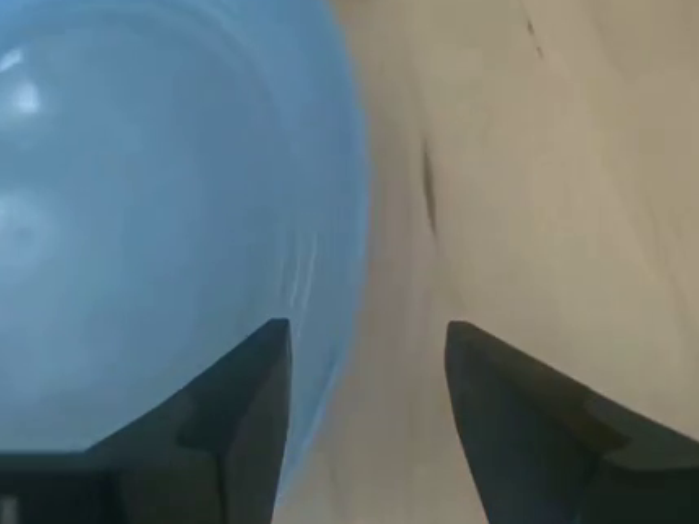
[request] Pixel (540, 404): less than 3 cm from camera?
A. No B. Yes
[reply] A.
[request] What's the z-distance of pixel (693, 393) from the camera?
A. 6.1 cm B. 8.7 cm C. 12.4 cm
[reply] C.
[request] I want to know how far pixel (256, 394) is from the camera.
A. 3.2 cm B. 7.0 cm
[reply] B.
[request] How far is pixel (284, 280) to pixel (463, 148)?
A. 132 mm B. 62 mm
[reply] B.
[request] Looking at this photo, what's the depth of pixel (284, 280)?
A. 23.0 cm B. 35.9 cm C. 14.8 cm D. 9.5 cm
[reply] C.
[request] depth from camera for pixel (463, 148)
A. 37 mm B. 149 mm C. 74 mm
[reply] B.
